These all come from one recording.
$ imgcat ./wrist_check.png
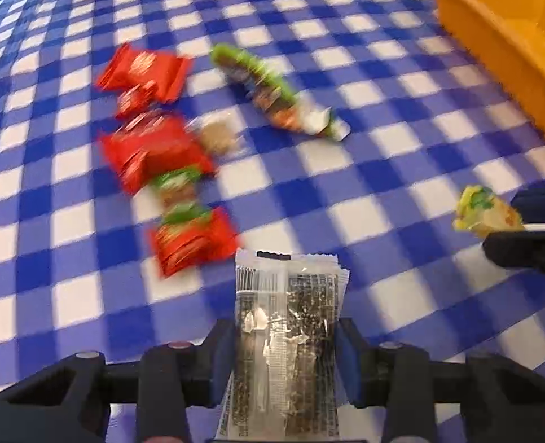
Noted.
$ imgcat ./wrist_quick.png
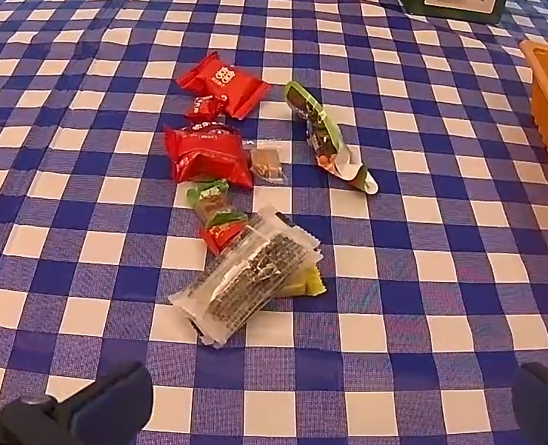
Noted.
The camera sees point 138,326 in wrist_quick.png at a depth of 31.9 cm.
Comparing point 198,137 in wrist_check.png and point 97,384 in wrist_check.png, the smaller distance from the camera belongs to point 97,384 in wrist_check.png.
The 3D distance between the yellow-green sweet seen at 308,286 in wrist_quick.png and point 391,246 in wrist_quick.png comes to 7.5 cm.
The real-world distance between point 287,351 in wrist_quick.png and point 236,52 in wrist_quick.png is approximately 32.9 cm.
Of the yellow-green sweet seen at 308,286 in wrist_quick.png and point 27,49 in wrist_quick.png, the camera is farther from point 27,49 in wrist_quick.png.
